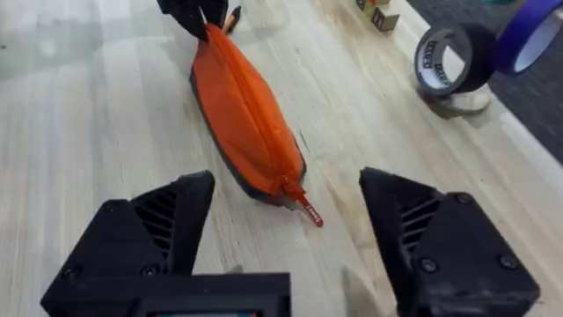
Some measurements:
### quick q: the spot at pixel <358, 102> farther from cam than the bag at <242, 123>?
yes

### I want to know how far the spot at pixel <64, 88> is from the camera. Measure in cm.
around 43.1 centimeters

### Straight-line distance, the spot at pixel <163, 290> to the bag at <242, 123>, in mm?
around 237 millimeters

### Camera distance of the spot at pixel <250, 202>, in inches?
around 14.2 inches

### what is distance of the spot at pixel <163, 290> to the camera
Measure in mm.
around 99 millimeters

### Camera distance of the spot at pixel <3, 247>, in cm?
around 31.4 centimeters

